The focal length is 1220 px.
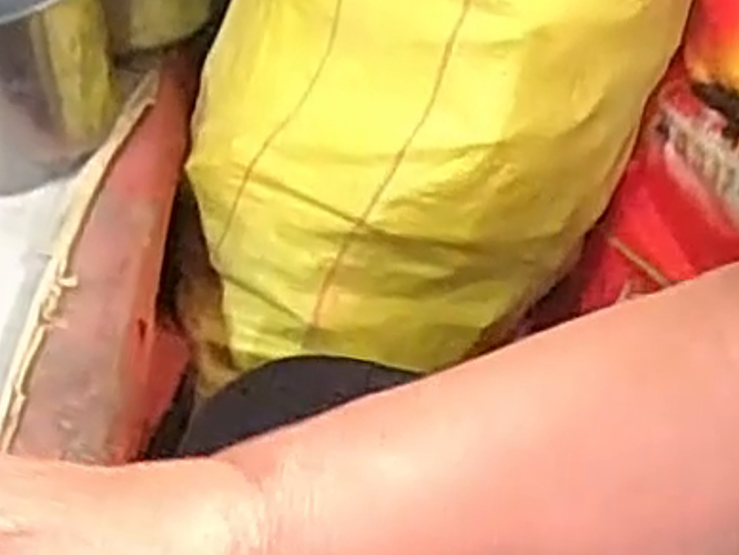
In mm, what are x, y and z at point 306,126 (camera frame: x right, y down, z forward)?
(-31, -77, 617)

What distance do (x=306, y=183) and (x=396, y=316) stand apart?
9.0 centimetres

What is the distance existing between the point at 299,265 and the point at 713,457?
0.33 m

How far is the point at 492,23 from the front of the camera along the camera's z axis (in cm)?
56.7

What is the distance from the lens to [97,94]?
0.60 metres

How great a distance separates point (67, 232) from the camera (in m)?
0.56

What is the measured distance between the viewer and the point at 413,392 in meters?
0.33

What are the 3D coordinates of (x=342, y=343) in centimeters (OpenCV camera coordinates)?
(-1.4, 3.4, 64.9)

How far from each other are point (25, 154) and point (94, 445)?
179mm

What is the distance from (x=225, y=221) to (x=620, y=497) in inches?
14.48

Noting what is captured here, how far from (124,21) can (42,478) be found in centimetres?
44.7

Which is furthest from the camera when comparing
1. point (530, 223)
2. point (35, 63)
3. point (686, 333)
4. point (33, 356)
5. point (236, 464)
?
point (530, 223)

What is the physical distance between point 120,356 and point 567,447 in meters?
0.25

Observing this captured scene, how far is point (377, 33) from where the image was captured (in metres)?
0.59

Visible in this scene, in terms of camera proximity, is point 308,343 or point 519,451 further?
point 308,343

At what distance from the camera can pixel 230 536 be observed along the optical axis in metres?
0.27

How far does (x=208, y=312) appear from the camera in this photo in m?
0.66

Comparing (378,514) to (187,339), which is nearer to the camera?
(378,514)

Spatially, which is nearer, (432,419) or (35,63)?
(432,419)

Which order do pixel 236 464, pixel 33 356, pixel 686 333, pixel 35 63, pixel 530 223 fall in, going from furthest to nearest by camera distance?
1. pixel 530 223
2. pixel 35 63
3. pixel 33 356
4. pixel 686 333
5. pixel 236 464

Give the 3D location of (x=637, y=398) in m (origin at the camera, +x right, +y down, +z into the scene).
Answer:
(0.075, 0.034, 0.337)

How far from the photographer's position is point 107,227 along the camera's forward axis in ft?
1.88

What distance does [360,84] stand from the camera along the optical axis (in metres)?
0.60
